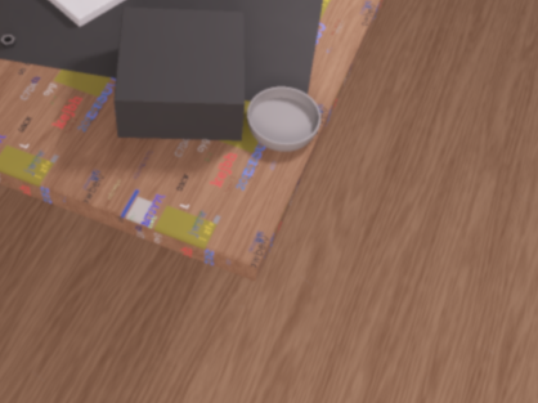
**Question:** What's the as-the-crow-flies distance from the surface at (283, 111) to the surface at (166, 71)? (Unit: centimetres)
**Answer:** 13.1

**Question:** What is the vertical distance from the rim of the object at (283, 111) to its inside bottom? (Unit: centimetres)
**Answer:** 1.2

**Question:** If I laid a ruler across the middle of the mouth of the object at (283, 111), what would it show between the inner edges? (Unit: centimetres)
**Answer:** 7.1

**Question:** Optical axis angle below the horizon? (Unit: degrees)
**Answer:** 56

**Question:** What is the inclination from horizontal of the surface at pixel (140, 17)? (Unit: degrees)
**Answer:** 0

